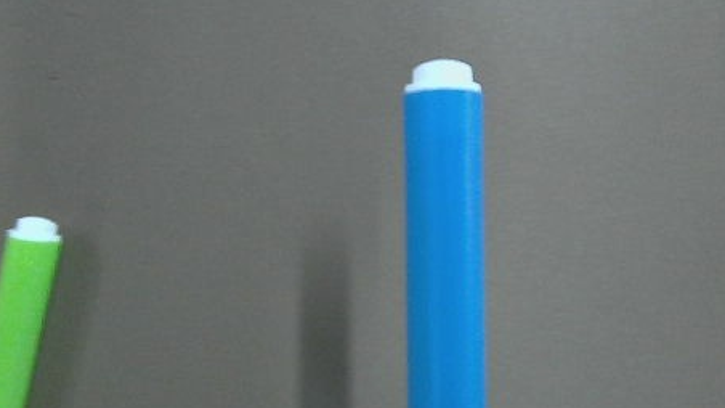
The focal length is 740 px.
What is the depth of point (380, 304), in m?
0.245
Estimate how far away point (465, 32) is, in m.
0.253
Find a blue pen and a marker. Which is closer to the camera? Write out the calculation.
Blue pen: pixel (443, 95), depth ≈ 15.3 cm
Marker: pixel (31, 248), depth ≈ 23.4 cm
Depths: 15.3 < 23.4
Closer: blue pen
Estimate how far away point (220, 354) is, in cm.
24.2
